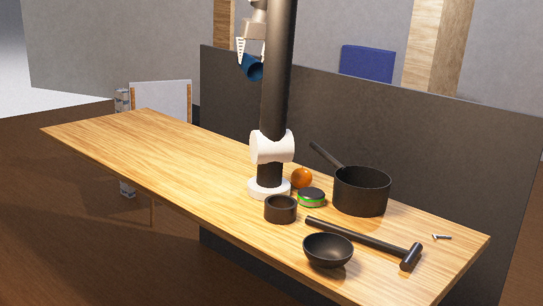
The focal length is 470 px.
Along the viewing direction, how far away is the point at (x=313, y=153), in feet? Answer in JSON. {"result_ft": 6.9}
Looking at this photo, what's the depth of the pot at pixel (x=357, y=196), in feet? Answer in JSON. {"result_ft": 4.4}
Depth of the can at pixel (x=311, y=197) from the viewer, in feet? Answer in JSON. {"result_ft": 4.5}
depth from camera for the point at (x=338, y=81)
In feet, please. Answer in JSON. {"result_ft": 6.3}
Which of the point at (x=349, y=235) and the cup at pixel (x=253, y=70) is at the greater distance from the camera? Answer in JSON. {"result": "cup at pixel (x=253, y=70)"}
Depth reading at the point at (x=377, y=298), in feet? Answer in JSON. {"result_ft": 3.4}
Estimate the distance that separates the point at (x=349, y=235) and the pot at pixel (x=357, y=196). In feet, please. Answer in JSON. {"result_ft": 0.5}
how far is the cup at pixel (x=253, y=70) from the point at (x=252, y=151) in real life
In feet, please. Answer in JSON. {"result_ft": 1.2}
